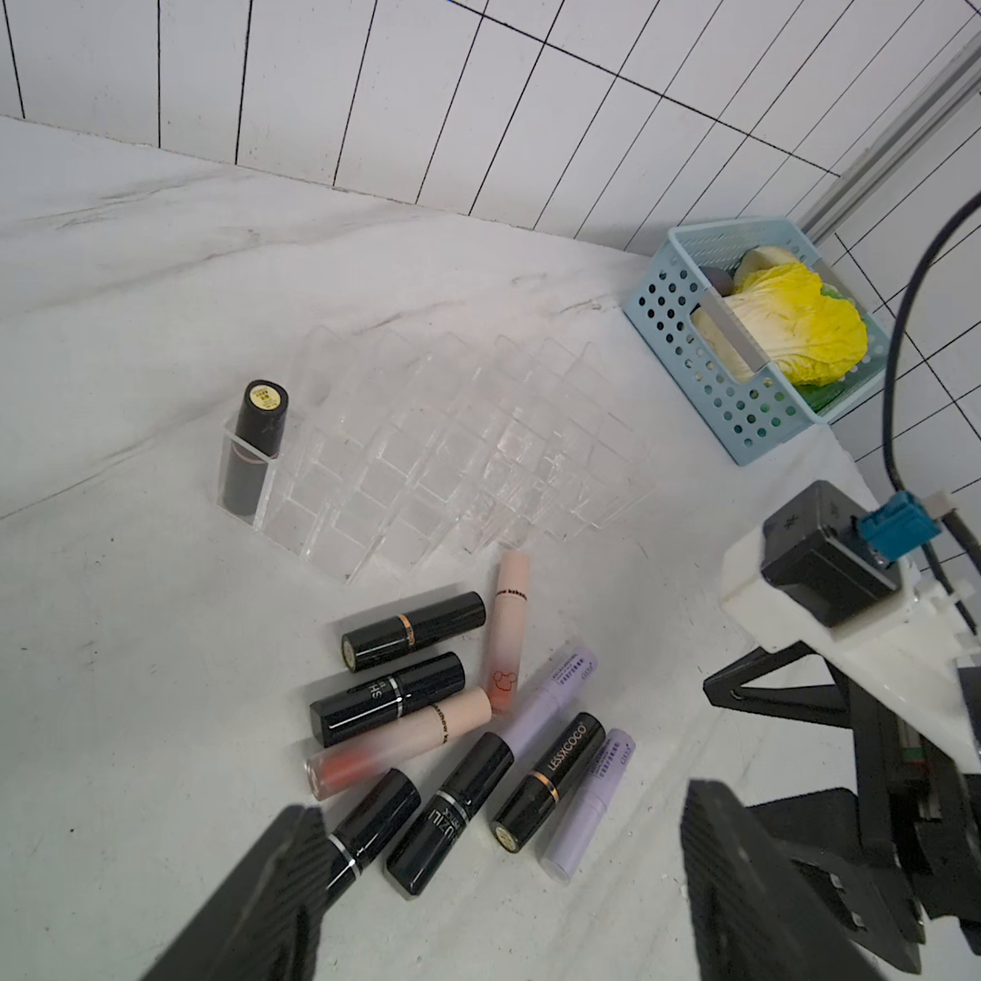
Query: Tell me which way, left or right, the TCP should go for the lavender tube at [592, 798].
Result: right
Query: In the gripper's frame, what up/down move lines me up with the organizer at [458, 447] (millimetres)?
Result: 53 mm down
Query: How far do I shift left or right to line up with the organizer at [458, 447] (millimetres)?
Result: 9 mm to the left
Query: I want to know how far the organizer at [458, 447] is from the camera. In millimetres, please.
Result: 383 mm
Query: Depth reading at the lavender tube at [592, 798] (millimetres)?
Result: 298 mm
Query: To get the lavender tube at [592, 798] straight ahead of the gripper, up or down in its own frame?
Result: down
